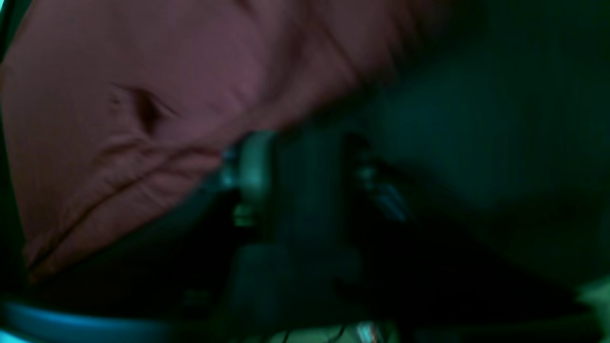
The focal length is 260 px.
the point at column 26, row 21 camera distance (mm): 342
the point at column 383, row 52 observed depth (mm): 155
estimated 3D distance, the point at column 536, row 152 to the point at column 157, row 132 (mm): 289
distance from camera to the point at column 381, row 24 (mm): 154
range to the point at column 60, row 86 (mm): 322
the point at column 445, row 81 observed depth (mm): 144
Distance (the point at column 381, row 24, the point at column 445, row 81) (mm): 50
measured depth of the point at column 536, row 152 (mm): 130
